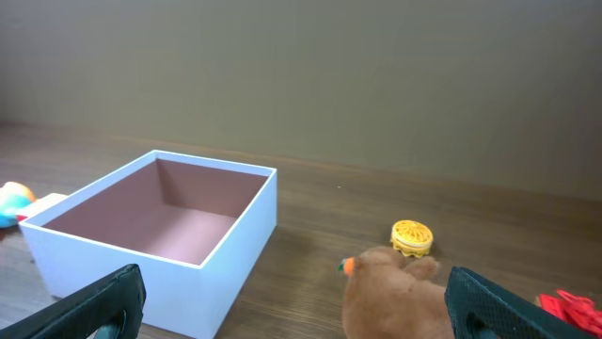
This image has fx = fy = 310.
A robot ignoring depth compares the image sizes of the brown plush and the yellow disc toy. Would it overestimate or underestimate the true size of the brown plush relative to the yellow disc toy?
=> overestimate
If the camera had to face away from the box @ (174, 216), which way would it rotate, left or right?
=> right
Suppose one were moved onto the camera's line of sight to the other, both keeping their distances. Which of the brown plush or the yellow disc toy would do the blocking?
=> the brown plush
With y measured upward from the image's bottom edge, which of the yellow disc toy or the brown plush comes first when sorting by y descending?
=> the yellow disc toy
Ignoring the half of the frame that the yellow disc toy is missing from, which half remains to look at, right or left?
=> right
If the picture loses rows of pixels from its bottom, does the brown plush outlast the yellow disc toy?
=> no
